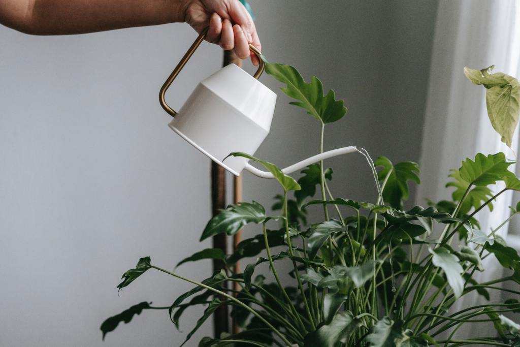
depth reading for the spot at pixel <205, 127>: 34.8 inches.
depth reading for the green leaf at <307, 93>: 39.6 inches.
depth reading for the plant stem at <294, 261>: 38.4 inches.
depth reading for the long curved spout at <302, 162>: 38.5 inches.
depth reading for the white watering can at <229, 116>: 34.7 inches.
